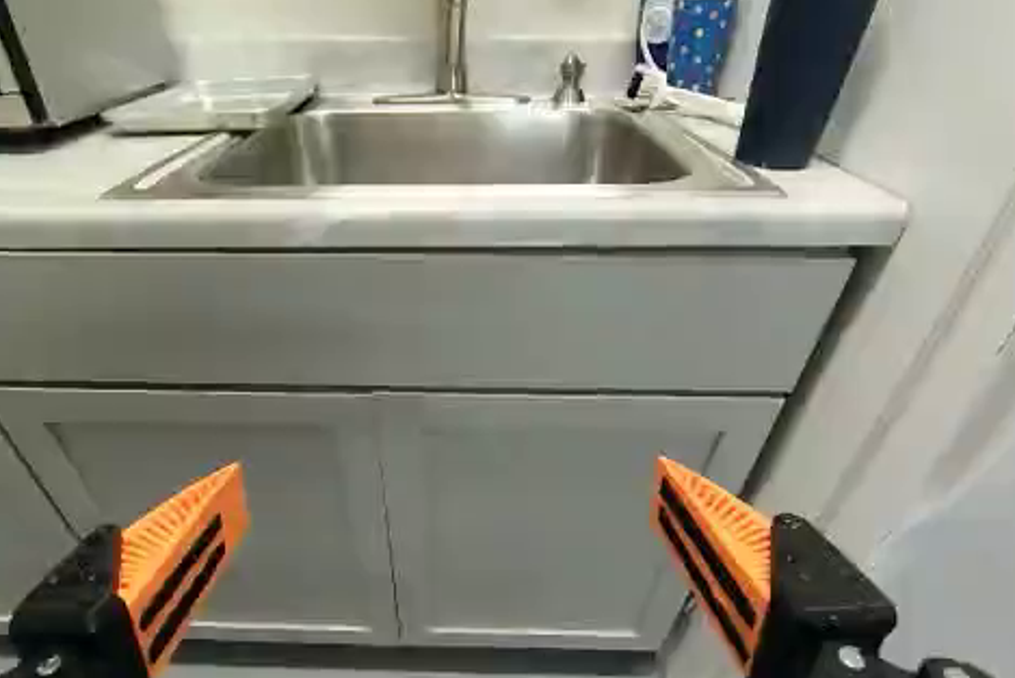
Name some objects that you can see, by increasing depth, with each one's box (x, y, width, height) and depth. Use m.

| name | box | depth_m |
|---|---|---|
| gray cabinet | [377, 394, 404, 254] | 0.689 |
| white dish brush | [621, 65, 123, 63] | 0.751 |
| clear plastic tray | [102, 76, 214, 58] | 0.768 |
| metal faucet | [552, 52, 34, 56] | 0.836 |
| stainless steel sink | [108, 104, 665, 95] | 0.849 |

